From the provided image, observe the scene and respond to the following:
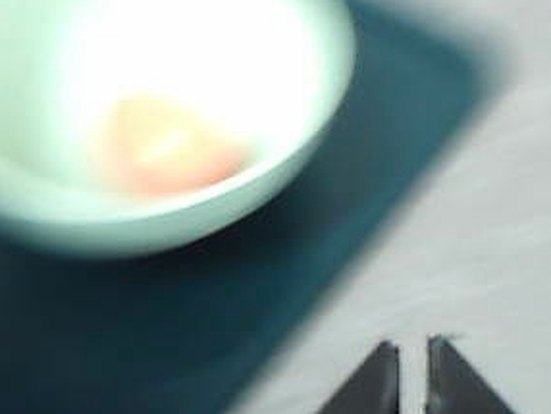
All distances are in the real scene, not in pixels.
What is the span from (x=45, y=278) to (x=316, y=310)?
98 millimetres

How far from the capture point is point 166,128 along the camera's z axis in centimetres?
33.7

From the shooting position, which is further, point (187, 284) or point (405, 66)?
point (405, 66)

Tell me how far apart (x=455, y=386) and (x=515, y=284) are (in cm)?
24.1

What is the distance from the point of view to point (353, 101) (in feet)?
1.277

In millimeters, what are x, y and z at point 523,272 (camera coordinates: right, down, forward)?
(98, 27, 340)

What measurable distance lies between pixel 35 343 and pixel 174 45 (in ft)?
0.416

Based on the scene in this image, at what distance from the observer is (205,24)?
0.352 metres

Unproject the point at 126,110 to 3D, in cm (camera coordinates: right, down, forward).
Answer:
(-5.7, -3.8, 35.2)

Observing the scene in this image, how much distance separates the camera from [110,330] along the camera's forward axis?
1.053 feet

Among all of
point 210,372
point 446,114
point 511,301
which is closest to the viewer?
point 210,372

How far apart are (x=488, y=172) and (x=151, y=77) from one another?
0.148m

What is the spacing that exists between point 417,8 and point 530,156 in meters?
0.108

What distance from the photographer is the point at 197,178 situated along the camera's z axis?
0.324 metres

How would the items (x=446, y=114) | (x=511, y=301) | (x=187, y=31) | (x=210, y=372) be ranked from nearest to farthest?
(x=210, y=372) < (x=511, y=301) < (x=187, y=31) < (x=446, y=114)

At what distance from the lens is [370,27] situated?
41.7 cm

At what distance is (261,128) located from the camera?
32.6 cm

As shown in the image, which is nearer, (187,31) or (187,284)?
(187,284)

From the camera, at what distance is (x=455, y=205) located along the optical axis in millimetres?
360

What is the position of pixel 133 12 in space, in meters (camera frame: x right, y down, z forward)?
(-0.056, -0.078, 0.359)

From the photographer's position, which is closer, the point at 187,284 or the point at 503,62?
the point at 187,284

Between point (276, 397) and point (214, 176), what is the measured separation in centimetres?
8.3

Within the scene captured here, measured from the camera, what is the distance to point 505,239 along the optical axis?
1.147 feet
